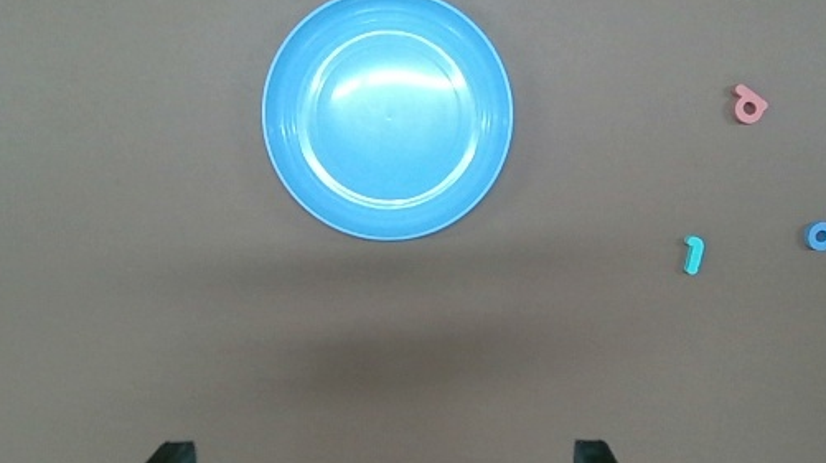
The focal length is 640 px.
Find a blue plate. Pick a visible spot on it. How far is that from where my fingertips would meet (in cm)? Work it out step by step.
Where the fingertips would meet: at (387, 454), depth ≈ 16.4 cm
Blue plate: at (386, 107), depth ≈ 52.1 cm
Forward = object depth - fingertip depth = 52.1 - 16.4 = 35.7 cm
Right of the fingertips ≈ -2.3 cm
Down from the fingertips ≈ -14.8 cm
Total distance = √(forward² + right² + down²) = √(35.7² + (-2.3)² + (-14.8)²) = 38.7 cm
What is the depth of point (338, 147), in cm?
52.1
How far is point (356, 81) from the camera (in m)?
0.518
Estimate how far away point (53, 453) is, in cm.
54.8
